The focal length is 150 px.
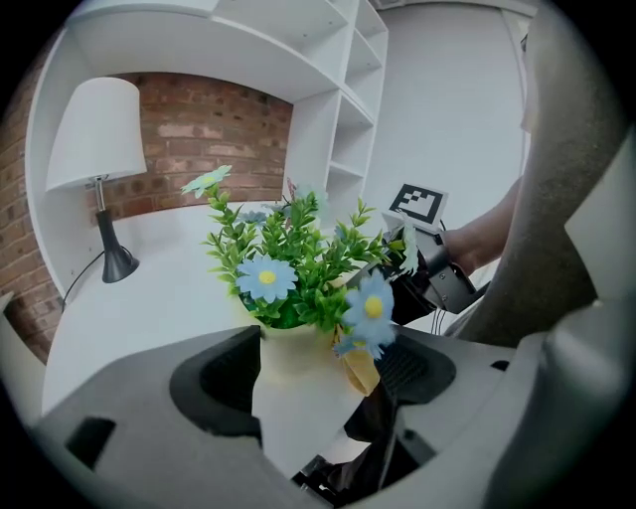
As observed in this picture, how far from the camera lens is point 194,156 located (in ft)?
1.22

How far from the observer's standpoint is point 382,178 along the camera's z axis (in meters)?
0.70

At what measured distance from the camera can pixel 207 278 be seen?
0.25m

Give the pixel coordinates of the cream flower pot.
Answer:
(293, 350)

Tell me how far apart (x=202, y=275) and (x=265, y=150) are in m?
0.58

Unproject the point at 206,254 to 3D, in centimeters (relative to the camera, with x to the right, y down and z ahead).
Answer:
(-26.8, 0.3, 31.2)

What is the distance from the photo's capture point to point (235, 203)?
1.632 ft

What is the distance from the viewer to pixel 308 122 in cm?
44.1

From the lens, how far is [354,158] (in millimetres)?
636

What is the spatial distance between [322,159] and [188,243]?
482 mm

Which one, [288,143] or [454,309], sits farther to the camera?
[288,143]

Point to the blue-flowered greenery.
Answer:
(298,273)

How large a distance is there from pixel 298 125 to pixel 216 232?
50.5 centimetres

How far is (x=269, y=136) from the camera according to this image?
53.4cm

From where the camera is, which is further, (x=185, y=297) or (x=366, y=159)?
(x=366, y=159)

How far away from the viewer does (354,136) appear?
60.0cm

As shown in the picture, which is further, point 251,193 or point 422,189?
point 251,193

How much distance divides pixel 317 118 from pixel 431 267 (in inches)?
22.45

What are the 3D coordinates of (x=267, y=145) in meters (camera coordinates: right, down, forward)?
(-0.217, -0.466, 0.548)
